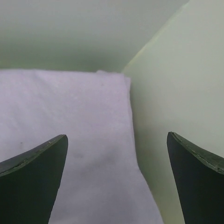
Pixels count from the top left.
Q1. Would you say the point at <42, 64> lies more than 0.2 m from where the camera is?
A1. Yes

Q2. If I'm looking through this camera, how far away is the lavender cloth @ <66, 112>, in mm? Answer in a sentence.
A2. The camera sees the lavender cloth @ <66, 112> at a depth of 246 mm.

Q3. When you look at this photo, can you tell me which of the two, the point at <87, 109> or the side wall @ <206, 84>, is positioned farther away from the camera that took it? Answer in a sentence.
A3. Given the point at <87, 109> and the side wall @ <206, 84>, the farther one from the lens is the point at <87, 109>.

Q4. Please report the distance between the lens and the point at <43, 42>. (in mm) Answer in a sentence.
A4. The estimated depth of the point at <43, 42> from the camera is 247 mm.

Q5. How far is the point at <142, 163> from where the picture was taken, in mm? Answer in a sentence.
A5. The z-distance from the camera to the point at <142, 163> is 294 mm.

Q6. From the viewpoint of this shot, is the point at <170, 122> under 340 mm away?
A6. Yes

